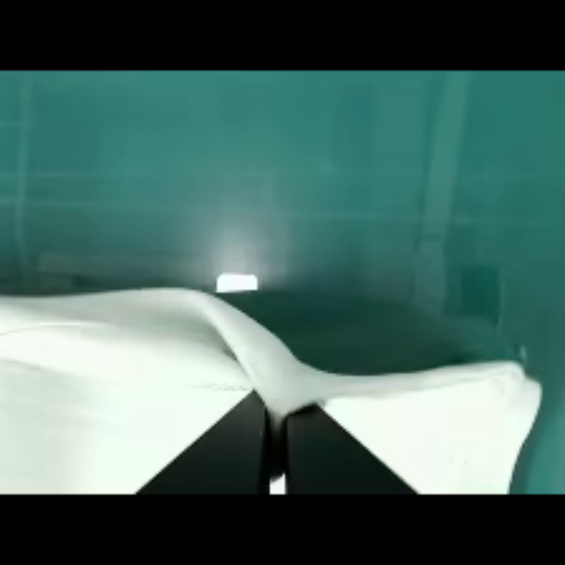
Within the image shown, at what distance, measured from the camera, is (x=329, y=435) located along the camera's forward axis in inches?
5.03

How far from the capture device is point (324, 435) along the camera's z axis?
128 millimetres

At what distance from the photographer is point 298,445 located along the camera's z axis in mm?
124

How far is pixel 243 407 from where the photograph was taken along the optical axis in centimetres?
14.7

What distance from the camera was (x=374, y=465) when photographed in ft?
0.371

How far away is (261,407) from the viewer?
0.147 m

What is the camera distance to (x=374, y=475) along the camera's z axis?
109 millimetres

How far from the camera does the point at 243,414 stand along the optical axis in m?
0.141
